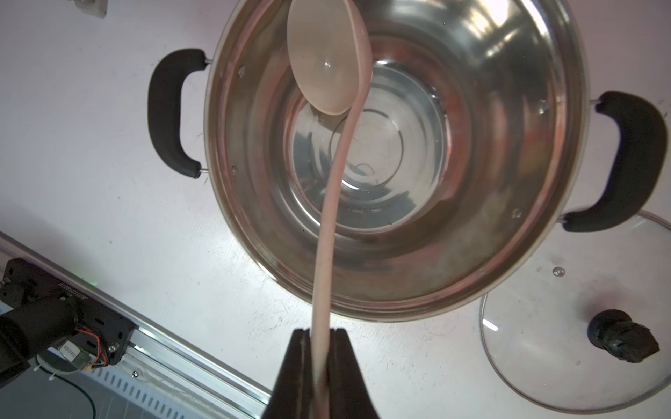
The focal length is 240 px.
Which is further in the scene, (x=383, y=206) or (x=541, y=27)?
(x=383, y=206)

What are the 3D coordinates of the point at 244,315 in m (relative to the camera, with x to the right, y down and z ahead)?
(-0.114, 0.138, 0.327)

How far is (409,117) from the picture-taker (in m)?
0.269

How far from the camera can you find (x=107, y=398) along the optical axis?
36.4 centimetres

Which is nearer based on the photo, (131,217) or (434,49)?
(434,49)

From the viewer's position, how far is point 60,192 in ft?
1.058

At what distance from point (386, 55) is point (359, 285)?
0.225m

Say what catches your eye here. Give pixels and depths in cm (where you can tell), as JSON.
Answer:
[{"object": "cream-white spoon", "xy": [328, 61]}, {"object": "soup", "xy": [367, 145], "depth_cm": 28.1}, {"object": "glass lid", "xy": [562, 326]}]

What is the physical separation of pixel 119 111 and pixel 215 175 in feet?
0.755

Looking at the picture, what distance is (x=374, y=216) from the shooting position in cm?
28.9

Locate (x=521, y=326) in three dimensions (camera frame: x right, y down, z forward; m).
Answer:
(0.247, 0.139, 0.296)

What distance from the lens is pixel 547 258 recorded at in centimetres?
28.2

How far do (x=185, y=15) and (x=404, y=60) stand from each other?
0.848ft

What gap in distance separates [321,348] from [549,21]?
8.75 inches

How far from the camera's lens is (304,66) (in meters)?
0.216

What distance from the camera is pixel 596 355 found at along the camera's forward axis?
29.3 centimetres

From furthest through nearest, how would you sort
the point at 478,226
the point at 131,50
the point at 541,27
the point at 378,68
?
the point at 131,50 → the point at 378,68 → the point at 478,226 → the point at 541,27

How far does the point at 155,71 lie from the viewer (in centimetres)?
17.2
